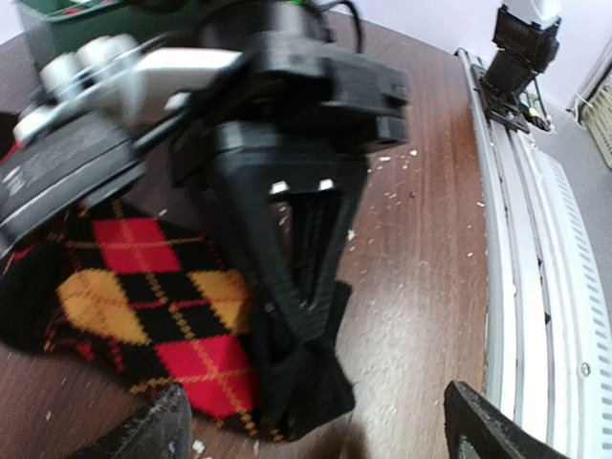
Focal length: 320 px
* **closer one (the spot at pixel [259, 40], the spot at pixel [386, 120]):** The spot at pixel [259, 40].
* **which nearer the spot at pixel [160, 177] vs the spot at pixel [147, 118]:** The spot at pixel [147, 118].
* **the spot at pixel [495, 262] depth estimate:** 199 mm.
* **estimated 3D distance, the spot at pixel [495, 262] to the spot at pixel [147, 118]:** 218 mm.
* **closest to lens, the spot at pixel [291, 151] or the spot at pixel [517, 382]:** The spot at pixel [291, 151].
* **Distance (the spot at pixel [291, 151], the spot at pixel [160, 177]):** 118 mm.
